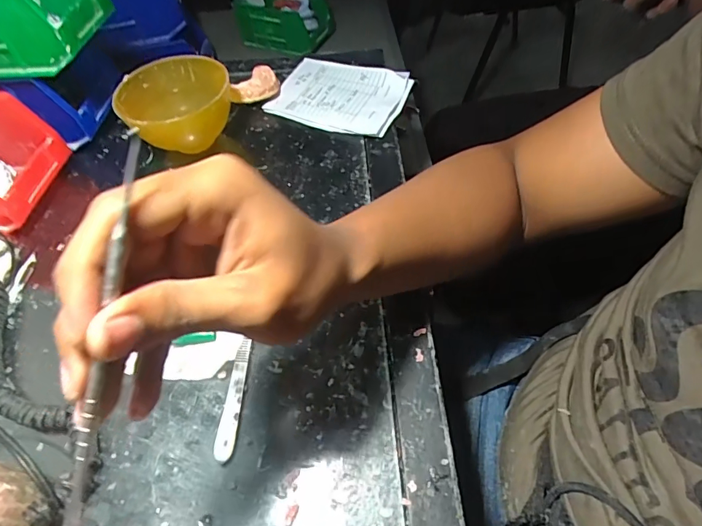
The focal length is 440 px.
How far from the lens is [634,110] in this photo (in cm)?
29.8

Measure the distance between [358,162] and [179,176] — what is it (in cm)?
29.3

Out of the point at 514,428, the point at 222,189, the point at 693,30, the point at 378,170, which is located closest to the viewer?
the point at 222,189

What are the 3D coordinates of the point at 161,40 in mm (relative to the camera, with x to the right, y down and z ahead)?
(-297, -349, 686)

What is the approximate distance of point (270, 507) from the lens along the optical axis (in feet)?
0.885

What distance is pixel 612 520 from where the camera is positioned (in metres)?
0.271

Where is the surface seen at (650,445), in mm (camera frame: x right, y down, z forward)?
(184, 112, 268)

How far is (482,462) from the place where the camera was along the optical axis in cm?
41.7

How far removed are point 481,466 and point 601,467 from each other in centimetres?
15.0

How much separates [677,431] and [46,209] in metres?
0.539

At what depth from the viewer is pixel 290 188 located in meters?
0.429

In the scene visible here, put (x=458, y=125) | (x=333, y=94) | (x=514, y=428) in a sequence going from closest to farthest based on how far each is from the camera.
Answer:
(x=514, y=428), (x=333, y=94), (x=458, y=125)

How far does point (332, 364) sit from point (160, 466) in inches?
5.15

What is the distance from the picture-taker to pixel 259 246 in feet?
0.603

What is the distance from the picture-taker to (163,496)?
27.7 cm

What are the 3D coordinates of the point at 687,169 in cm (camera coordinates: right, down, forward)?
(21.3, -5.9, 27.6)

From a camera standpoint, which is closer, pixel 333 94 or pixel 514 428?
pixel 514 428

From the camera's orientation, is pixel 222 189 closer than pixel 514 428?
Yes

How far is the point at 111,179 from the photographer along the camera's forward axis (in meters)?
0.449

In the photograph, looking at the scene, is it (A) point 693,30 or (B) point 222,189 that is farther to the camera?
(A) point 693,30

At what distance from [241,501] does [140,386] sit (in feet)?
0.434

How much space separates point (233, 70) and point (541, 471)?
54.9 cm

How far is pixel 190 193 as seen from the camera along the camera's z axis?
16.8 centimetres
